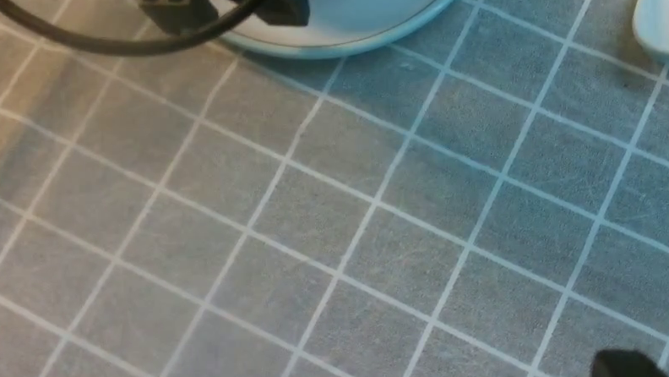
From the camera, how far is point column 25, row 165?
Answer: 0.383 m.
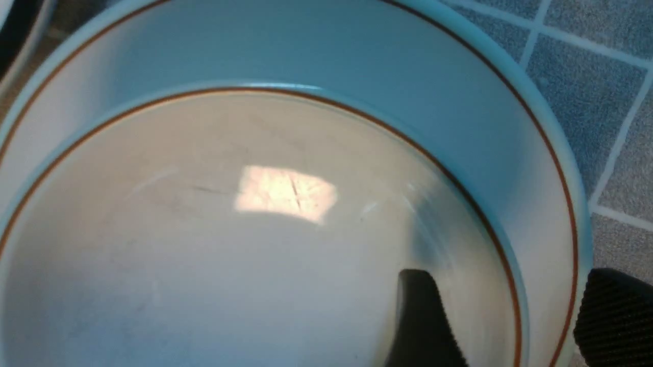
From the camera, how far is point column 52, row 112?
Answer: 0.132 m.
